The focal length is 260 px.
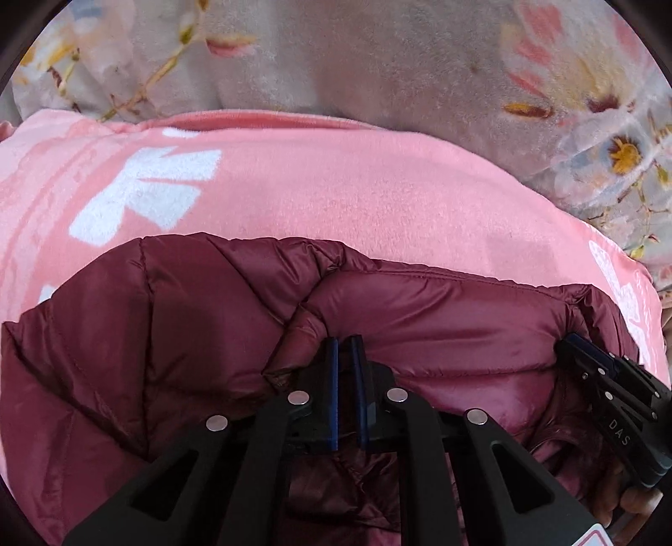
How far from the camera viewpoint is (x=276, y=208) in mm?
137

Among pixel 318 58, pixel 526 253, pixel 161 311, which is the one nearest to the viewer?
pixel 161 311

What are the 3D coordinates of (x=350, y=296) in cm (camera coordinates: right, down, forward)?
(0.6, 0.6, 10.9)

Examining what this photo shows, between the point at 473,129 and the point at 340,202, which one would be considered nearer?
the point at 340,202

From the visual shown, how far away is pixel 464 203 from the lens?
0.538 ft

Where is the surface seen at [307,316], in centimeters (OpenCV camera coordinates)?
(-1.2, 1.5, 10.7)

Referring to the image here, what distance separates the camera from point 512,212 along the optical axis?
0.578 ft

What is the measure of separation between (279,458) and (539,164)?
33.3 centimetres

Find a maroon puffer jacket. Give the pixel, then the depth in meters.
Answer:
[441, 327], 0.109 meters

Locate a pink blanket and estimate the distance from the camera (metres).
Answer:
(336, 189), 0.150 metres

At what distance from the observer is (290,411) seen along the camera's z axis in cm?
6.9

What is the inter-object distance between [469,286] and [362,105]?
0.548 feet

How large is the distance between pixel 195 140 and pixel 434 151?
0.198m

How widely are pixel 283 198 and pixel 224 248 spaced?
53mm

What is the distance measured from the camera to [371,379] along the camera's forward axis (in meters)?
0.083

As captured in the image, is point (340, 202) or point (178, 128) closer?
point (340, 202)

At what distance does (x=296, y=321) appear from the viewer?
0.350 ft

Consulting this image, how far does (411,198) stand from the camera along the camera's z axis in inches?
6.11

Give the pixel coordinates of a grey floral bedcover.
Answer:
(378, 54)

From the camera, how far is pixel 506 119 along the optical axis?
16.1cm
